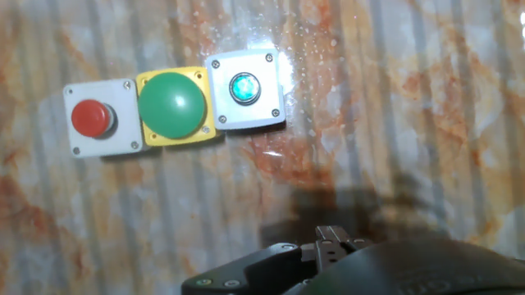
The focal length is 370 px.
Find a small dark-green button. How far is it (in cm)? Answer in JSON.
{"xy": [172, 106], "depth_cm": 34.4}
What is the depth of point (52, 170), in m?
0.438
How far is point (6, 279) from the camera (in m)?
0.448
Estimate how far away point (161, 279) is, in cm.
44.4
